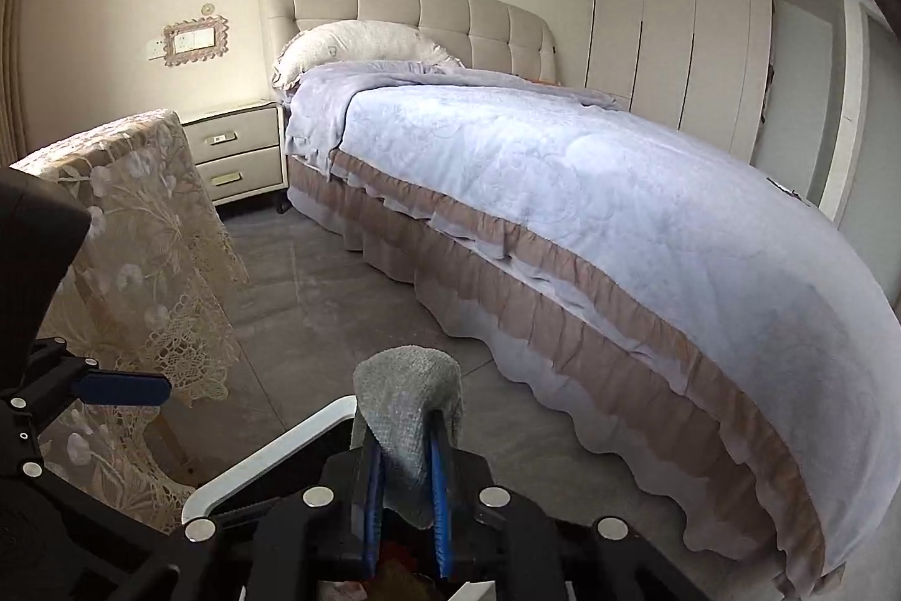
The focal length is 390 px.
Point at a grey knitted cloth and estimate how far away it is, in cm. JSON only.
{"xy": [402, 384], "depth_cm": 11.1}
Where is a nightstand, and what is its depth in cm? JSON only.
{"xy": [236, 143], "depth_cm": 115.3}
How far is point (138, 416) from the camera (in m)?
0.313
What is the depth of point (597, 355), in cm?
54.3
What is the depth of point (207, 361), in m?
0.316
